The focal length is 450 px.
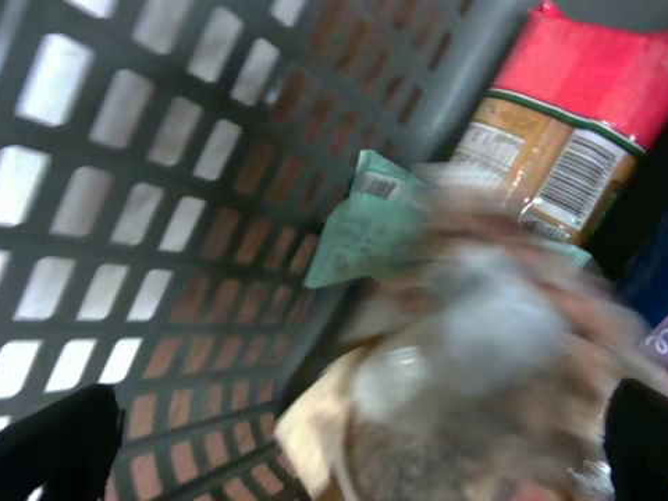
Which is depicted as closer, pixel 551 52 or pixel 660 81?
pixel 660 81

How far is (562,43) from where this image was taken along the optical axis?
0.233 metres

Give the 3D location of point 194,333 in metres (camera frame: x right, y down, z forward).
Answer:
(-0.071, 0.042, 0.227)

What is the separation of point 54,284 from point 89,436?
103 millimetres

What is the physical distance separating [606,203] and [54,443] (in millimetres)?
240

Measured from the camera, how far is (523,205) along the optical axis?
23.0 cm

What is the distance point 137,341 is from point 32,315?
0.158 feet

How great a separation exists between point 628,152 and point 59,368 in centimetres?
27.6

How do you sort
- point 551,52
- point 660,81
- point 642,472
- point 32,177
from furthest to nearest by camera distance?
point 551,52 > point 660,81 > point 32,177 > point 642,472

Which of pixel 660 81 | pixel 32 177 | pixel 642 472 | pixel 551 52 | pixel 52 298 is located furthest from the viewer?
pixel 551 52

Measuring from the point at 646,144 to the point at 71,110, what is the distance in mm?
250

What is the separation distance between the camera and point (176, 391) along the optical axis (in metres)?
0.236

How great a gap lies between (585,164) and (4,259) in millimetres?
249

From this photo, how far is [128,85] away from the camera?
0.153 metres

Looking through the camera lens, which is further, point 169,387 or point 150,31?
point 169,387

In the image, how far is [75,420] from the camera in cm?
8.1

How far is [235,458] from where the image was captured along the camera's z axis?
256mm

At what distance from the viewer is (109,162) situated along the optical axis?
0.527ft

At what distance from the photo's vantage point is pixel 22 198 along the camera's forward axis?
0.484 feet

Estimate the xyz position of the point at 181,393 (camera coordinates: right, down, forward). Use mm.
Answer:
(-81, 76, 239)

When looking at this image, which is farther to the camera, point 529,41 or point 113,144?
point 529,41

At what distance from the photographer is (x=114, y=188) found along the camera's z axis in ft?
0.547

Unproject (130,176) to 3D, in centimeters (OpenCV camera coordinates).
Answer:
(-7.7, -2.8, 16.8)
